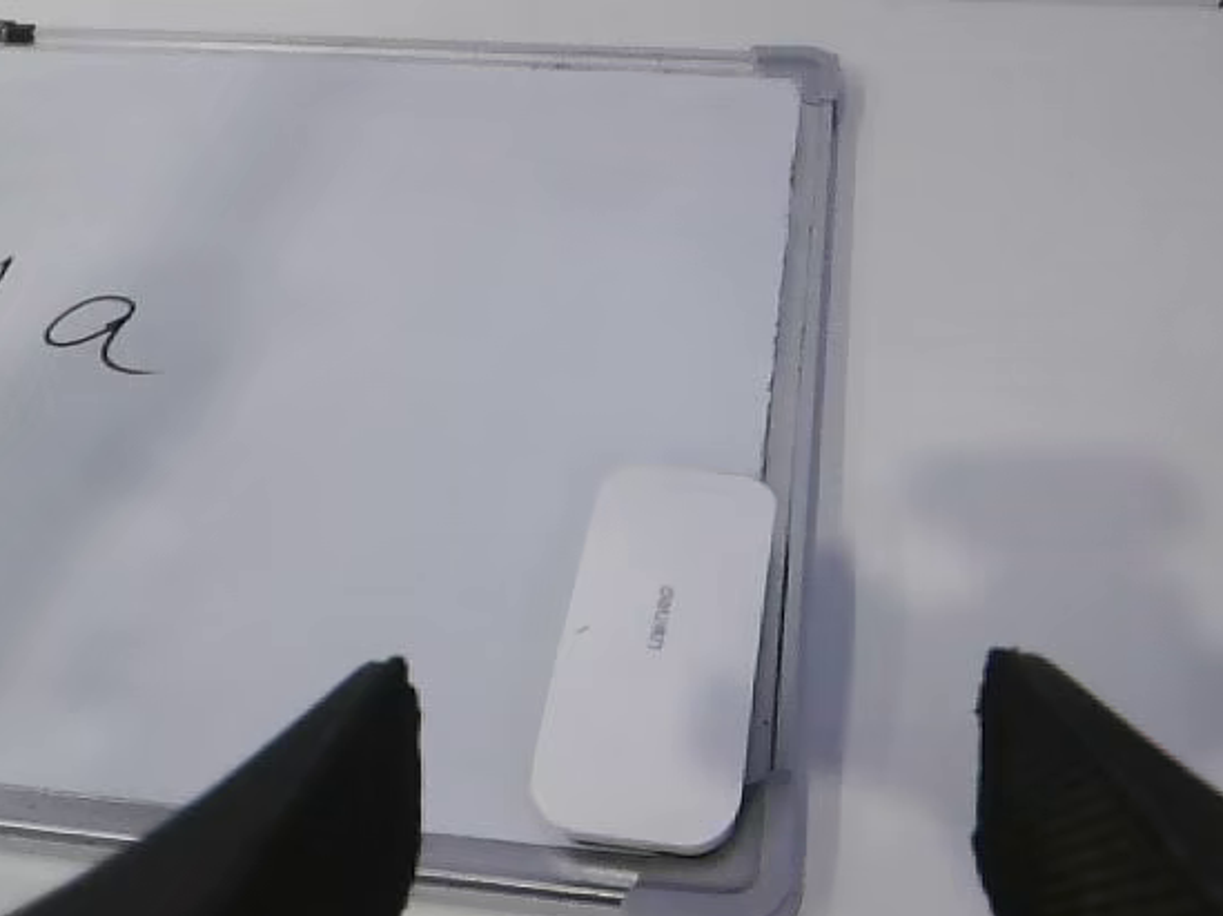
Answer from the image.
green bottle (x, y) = Not in the image
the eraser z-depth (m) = 0.332
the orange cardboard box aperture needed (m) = Can't see any orange cardboard box
